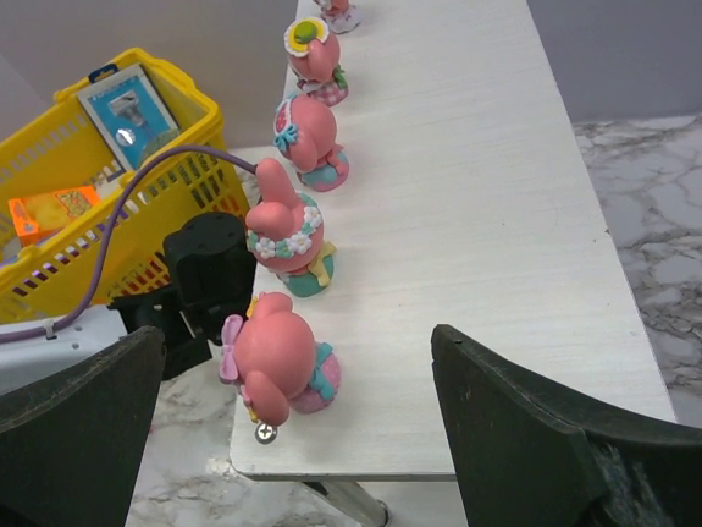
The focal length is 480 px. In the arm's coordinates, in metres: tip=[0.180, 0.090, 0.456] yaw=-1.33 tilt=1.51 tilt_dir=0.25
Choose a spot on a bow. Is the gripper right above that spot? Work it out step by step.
Bow: at (228, 369)
Where the gripper would land: (364, 437)
Offset right in the image ~ -0.047 m
Offset up in the image ~ 0.018 m
Image right, in the arm's axes = (cos(yaw), sin(yaw)) = (cos(-1.33), sin(-1.33)) = (0.238, -0.971)
Image up, in the arm's axes = (-sin(yaw), cos(yaw)) = (0.971, 0.238)
Move = offset right * image right + offset up * image up = -0.047 * (0.238, -0.971) + 0.018 * (0.971, 0.238) = (0.006, 0.050) m
Goal = tip + move = (0.180, 0.090) + (0.006, 0.050) = (0.186, 0.140) m
Length of the move = sqrt(0.006**2 + 0.050**2) = 0.050 m
Lined up (within 0.02 m)? 0.050 >= 0.02, so no
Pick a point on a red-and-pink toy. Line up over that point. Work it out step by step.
Red-and-pink toy: at (280, 367)
Where the gripper would land: (364, 437)
Offset right in the image ~ -0.024 m
Offset up in the image ~ 0.016 m
Image right, in the arm's axes = (cos(yaw), sin(yaw)) = (cos(-1.33), sin(-1.33)) = (0.238, -0.971)
Image up, in the arm's axes = (-sin(yaw), cos(yaw)) = (0.971, 0.238)
Move = offset right * image right + offset up * image up = -0.024 * (0.238, -0.971) + 0.016 * (0.971, 0.238) = (0.010, 0.027) m
Goal = tip + move = (0.180, 0.090) + (0.010, 0.027) = (0.190, 0.117) m
Length of the move = sqrt(0.010**2 + 0.027**2) = 0.029 m
Already lined up (within 0.02 m)? 0.029 >= 0.02, so no
